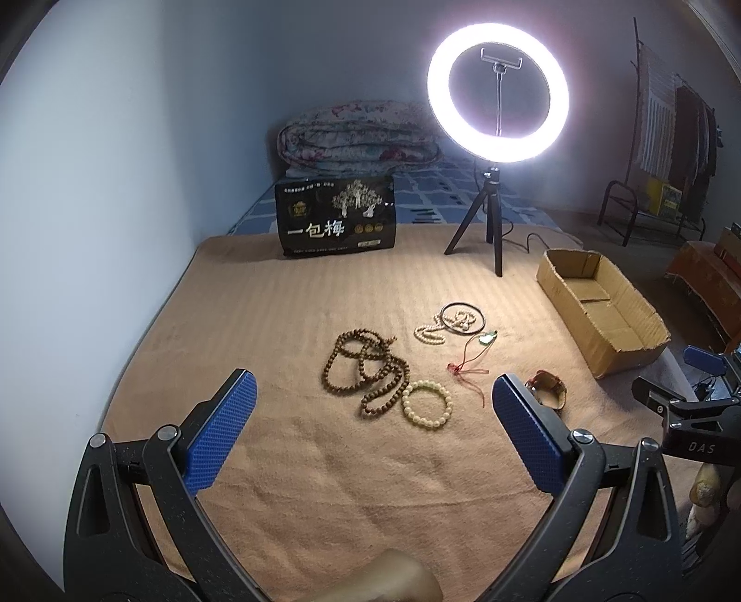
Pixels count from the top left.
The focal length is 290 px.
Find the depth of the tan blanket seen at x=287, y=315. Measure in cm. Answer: 43.1 centimeters
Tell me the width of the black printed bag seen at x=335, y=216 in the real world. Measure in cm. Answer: 15.1 centimeters
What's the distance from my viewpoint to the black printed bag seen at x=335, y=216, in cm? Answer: 54.1 centimeters
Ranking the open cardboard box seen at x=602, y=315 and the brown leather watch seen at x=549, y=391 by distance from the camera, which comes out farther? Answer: the open cardboard box
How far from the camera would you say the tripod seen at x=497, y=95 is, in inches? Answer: 14.3 inches
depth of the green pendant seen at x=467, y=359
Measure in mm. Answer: 354 millimeters
